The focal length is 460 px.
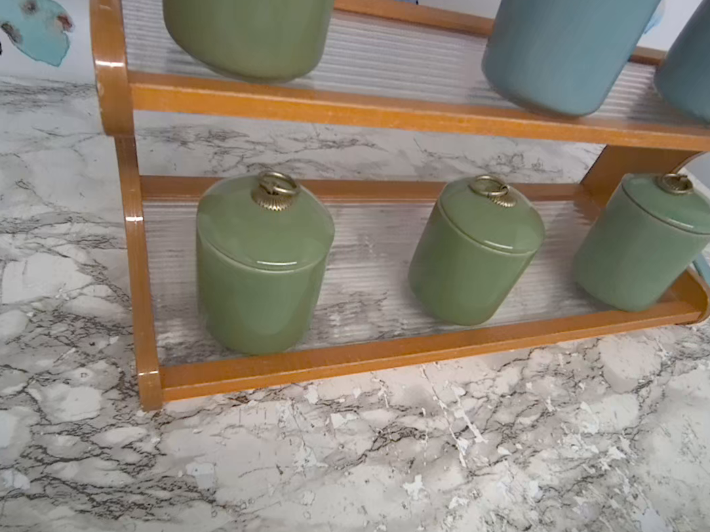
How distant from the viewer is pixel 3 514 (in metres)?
0.198

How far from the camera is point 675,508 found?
0.990 feet

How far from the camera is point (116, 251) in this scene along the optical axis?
0.326m

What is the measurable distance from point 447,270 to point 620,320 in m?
0.184

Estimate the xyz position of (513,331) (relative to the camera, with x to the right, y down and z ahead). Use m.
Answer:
(0.119, 0.048, 0.347)

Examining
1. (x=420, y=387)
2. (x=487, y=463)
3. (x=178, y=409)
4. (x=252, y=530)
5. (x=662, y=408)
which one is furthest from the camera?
(x=662, y=408)

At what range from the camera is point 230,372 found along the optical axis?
0.837 feet

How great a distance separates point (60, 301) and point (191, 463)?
0.136m

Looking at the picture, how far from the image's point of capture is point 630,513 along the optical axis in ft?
0.951

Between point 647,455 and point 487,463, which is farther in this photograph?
point 647,455

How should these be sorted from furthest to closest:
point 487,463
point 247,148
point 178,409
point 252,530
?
point 247,148
point 487,463
point 178,409
point 252,530

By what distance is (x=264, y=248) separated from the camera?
0.753ft

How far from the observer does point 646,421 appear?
0.351 metres

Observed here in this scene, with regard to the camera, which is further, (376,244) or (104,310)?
(376,244)

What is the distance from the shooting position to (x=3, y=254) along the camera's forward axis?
297 mm

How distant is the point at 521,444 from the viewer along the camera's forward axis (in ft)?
0.998

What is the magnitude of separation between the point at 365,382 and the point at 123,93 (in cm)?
20.9

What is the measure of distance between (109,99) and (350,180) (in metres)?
0.276

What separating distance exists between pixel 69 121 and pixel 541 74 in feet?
1.256

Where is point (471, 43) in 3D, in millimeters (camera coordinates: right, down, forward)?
(80, -142, 341)

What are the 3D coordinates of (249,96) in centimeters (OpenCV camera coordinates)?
(-4.3, -6.3, 19.2)

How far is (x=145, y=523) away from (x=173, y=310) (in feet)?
0.416

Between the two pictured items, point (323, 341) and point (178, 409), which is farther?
point (323, 341)
